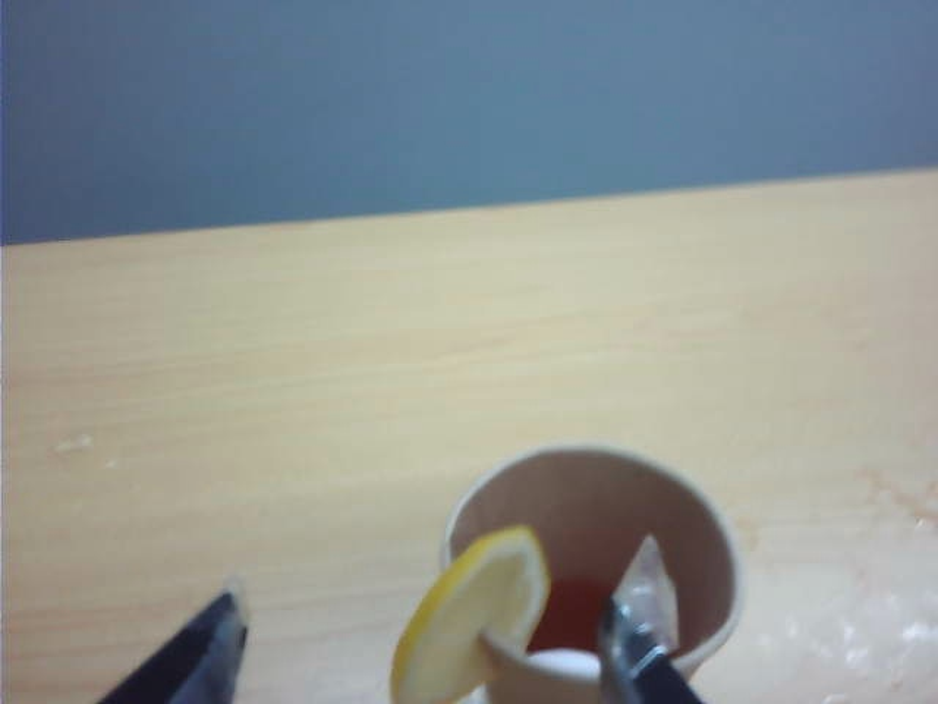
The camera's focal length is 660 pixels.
The off-center distance of the beige paper cup at (591, 499) from the gripper centerline is 4.2 centimetres right.
To bring the tool in line with the lemon slice at (493, 590), nudge it right.
Along where the gripper points, the separation between its tips and the lemon slice at (493, 590) is 4.0 centimetres.
